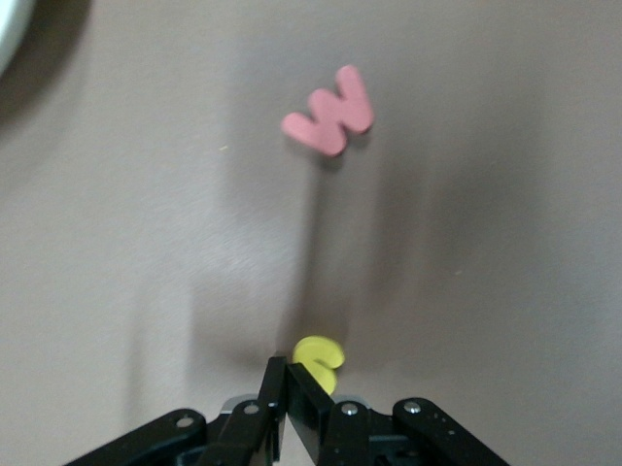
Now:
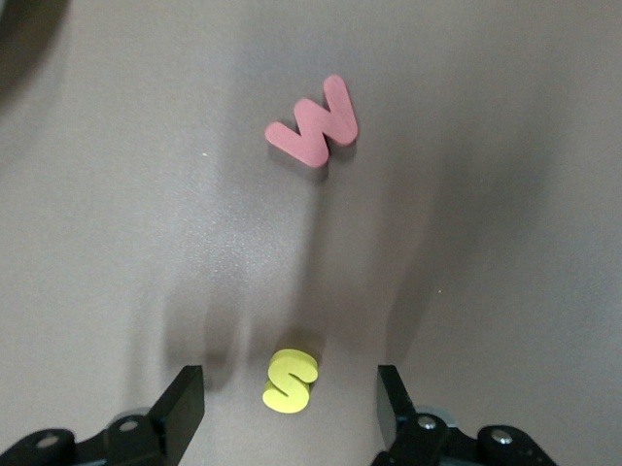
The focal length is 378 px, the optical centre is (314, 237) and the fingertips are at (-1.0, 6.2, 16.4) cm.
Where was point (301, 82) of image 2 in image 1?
[315, 74]
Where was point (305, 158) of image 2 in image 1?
[323, 146]
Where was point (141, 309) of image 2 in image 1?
[163, 303]
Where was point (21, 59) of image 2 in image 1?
[47, 64]
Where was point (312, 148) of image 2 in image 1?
[329, 135]
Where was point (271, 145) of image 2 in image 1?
[289, 135]
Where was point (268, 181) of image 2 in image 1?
[287, 170]
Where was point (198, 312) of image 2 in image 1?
[220, 304]
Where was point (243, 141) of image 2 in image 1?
[261, 133]
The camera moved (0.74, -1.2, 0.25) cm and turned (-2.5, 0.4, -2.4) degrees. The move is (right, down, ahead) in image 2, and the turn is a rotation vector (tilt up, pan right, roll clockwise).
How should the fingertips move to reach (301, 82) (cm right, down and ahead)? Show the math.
Same point in image 1: (315, 74)
Lens distortion: small
With the camera's turn undone = (315, 74) rotated by (2.5, -0.4, 2.4) degrees = (320, 54)
Parallax in y = 54 − 82 = -28 px
Pixels from centre = 54 − 237 = -183 px
Depth = (focal length × move down − pixels from centre × move ahead) ÷ parallax = (378 × (-1.2) − (-183) × 0.25) ÷ (-28) = (-453.6 − (-45.75)) ÷ (-28) = -407.85 ÷ (-28) = 14.6 cm
Right of the camera = (x − centre x) × depth ÷ focal length = (301 − 314) × 14.6 ÷ 378 = -0.5 cm
Down from the camera = (y − centre y) × depth ÷ focal length = (82 − 237) × 14.6 ÷ 378 = -6.0 cm
Offset = (right, down, depth) − fingertips = (-0.5, -6.0, 14.6) − (-1.0, 6.2, 16.4) = (0.5, -12.2, -1.8) cm
Between the fingers? no
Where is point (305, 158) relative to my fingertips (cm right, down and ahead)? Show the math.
Same point in image 1: (323, 146)
Lens distortion: small
With the camera's turn undone = (323, 146) rotated by (2.5, -0.4, 2.4) degrees = (325, 129)
Parallax in y = 129 − 158 = -29 px
Pixels from centre = 129 − 237 = -108 px
Depth = (focal length × move down − pixels from centre × move ahead) ÷ parallax = (378 × (-1.2) − (-108) × 0.25) ÷ (-29) = (-453.6 − (-27)) ÷ (-29) = -426.6 ÷ (-29) = 14.7 cm
Right of the camera = (x − centre x) × depth ÷ focal length = (305 − 314) × 14.7 ÷ 378 = -0.3 cm
Down from the camera = (y − centre y) × depth ÷ focal length = (158 − 237) × 14.7 ÷ 378 = -3.1 cm
Offset = (right, down, depth) − fingertips = (-0.3, -3.1, 14.7) − (-1.0, 6.2, 16.4) = (0.7, -9.3, -1.7) cm
Between the fingers? no
